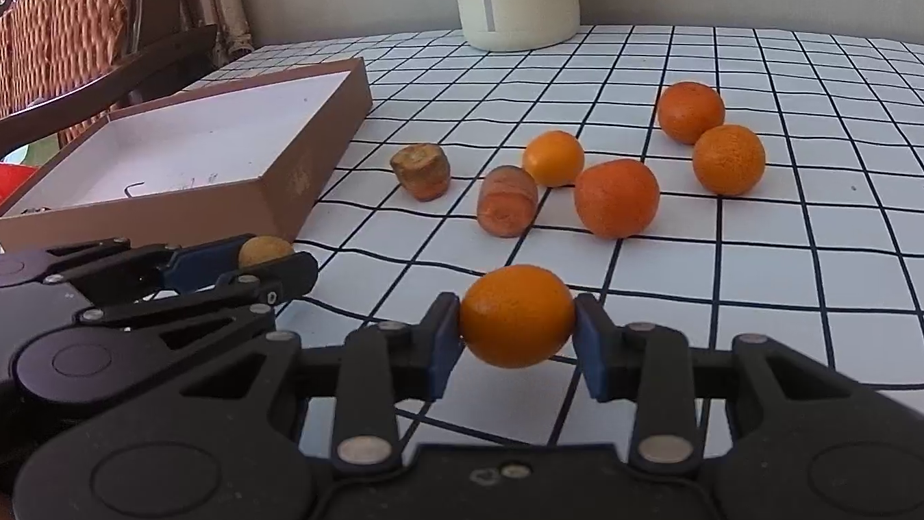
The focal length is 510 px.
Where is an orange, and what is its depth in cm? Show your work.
Pixel: (518, 315)
Opposite edges: (511, 266), (522, 368)
Size in pixels = sqrt((522 - 511)**2 + (368 - 266)**2) = 103 px
Actual size ~ 2.8 cm
Depth = focal length * actual size / size in pixels = 510 * 2.8 / 103 = 13.9 cm
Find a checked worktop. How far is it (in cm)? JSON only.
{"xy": [838, 199], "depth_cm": 23.7}
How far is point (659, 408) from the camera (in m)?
0.067
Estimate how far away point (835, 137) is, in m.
0.293
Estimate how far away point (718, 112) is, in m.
0.291
